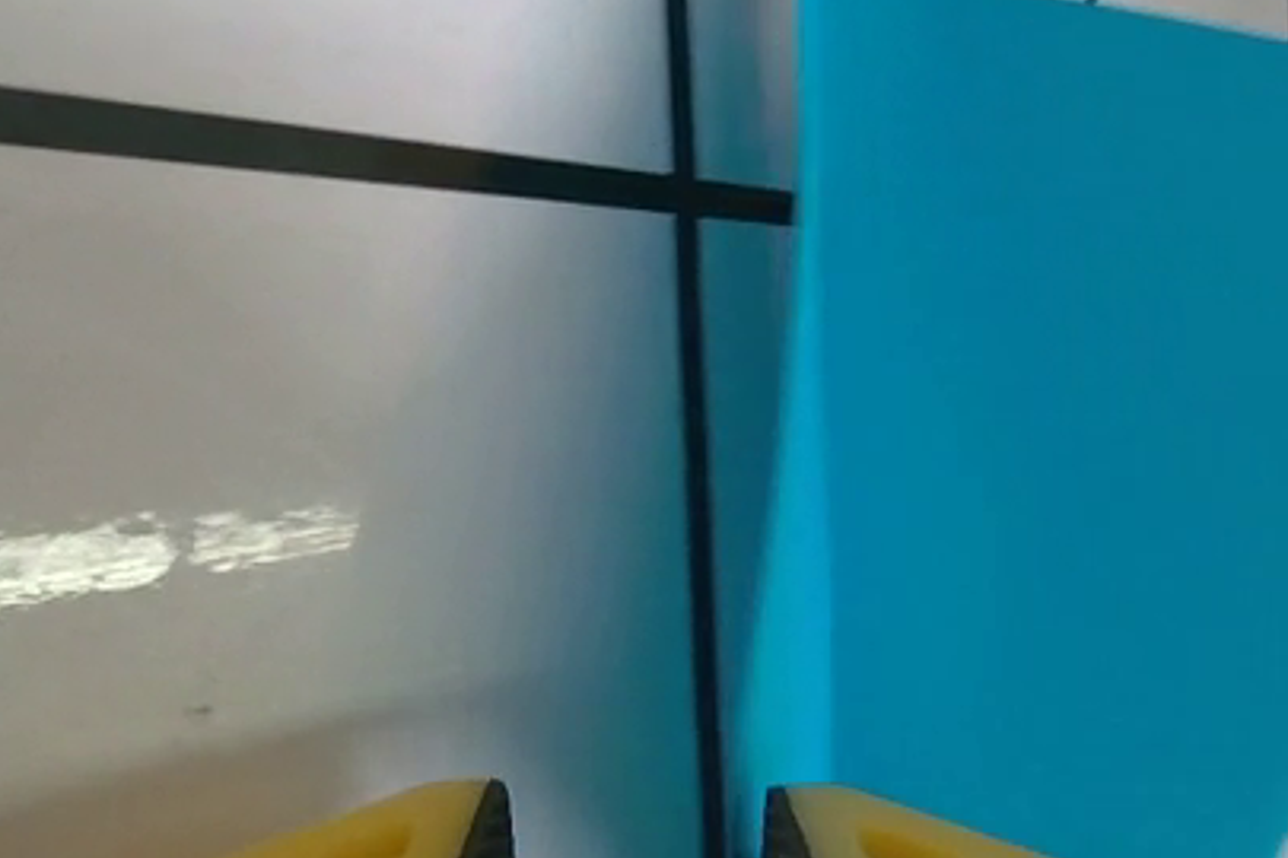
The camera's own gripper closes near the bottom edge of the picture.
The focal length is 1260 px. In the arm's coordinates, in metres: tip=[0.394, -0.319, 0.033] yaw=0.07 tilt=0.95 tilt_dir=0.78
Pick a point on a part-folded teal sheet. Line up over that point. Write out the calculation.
Part-folded teal sheet: pixel (1159, 287)
Where the gripper would land: (464, 796)
Offset right in the picture ≈ 0.050 m
Offset up in the picture ≈ 0.046 m
Picture right, in the arm's axes = (cos(yaw), sin(yaw)) = (cos(0.07), sin(0.07)) = (0.998, 0.070)
Picture up, in the arm's axes = (-sin(yaw), cos(yaw)) = (-0.070, 0.998)
Move = offset right × picture right + offset up × picture up = 0.050 × (0.998, 0.070) + 0.046 × (-0.070, 0.998) = (0.047, 0.049) m
Goal = tip + move = (0.394, -0.319) + (0.047, 0.049) = (0.441, -0.270) m
Length of the move = √(0.047² + 0.049²) = 0.068 m
Already lined up (within 0.02 m)? 0.068 ≥ 0.02, so no
